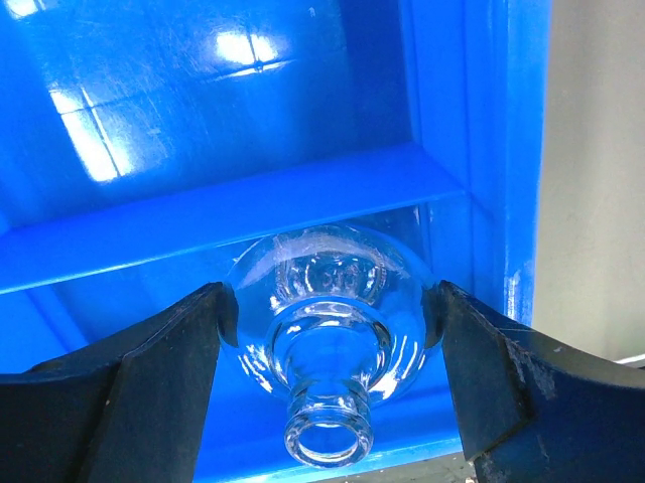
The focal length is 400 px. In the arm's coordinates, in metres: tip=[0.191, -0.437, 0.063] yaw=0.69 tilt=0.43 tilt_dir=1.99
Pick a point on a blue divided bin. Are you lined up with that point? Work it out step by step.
Blue divided bin: at (175, 131)
Going straight down, the gripper lands at: (330, 292)
Offset right in the picture ≈ -0.058 m
Offset up in the picture ≈ 0.054 m
Picture right, in the arm's axes = (cos(yaw), sin(yaw)) = (cos(0.69), sin(0.69)) = (0.771, 0.637)
Picture up, in the arm's axes = (-sin(yaw), cos(yaw)) = (-0.637, 0.771)
Move = offset right × picture right + offset up × picture up = -0.058 × (0.771, 0.637) + 0.054 × (-0.637, 0.771) = (-0.079, 0.005) m
New position = tip + move = (0.191, -0.437) + (-0.079, 0.005) = (0.112, -0.432) m
Length of the move = √((-0.079)² + 0.005²) = 0.079 m
Lined up (within 0.02 m)? 0.079 ≥ 0.02, so no
